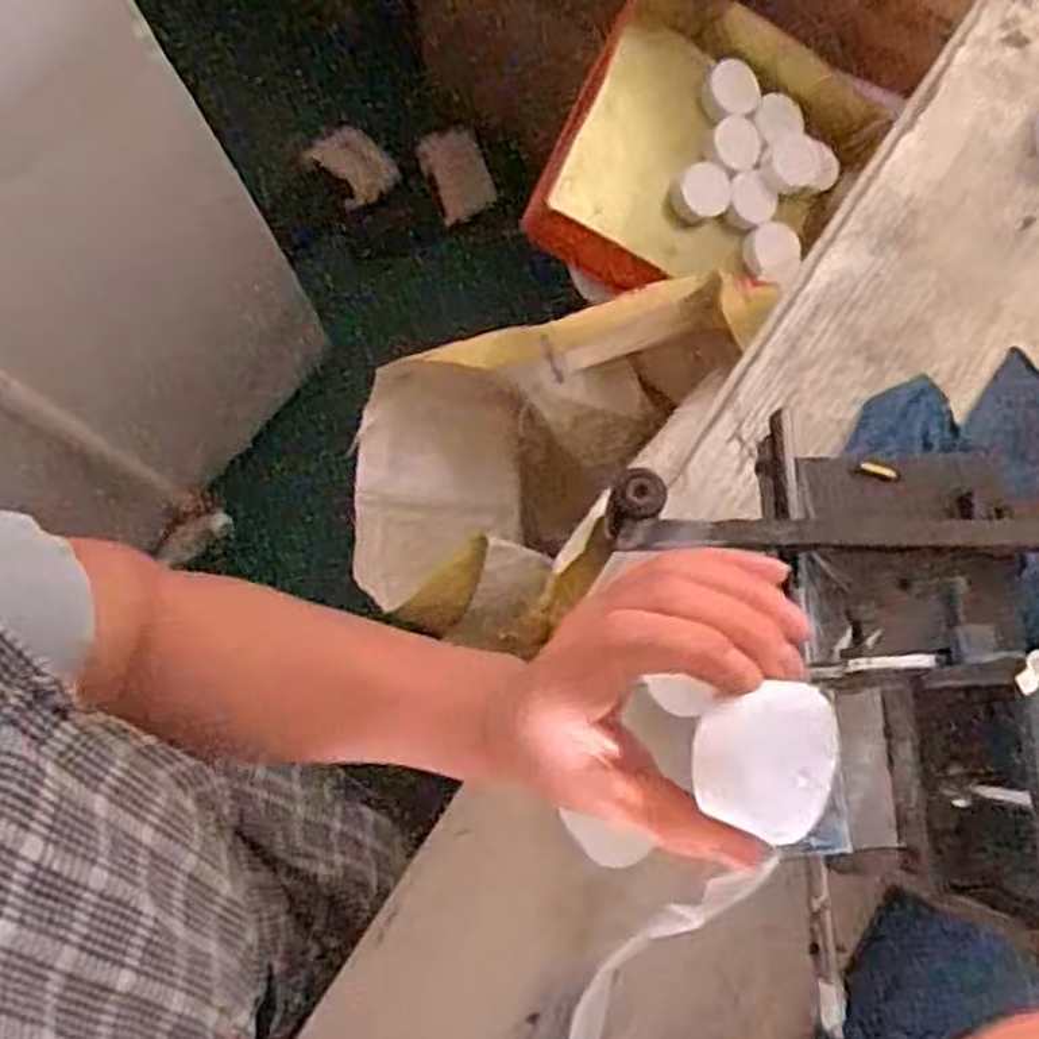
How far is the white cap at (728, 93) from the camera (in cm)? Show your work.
Opposite edges: (731, 57), (731, 116)
Physical size ≈ 5.2 cm
Apparent size = 116 − 57 = 59 px
Focal length ≈ 960 px
Depth = focal length × physical size / apparent size = 960 × 5.2 / 59 = 84.6 cm
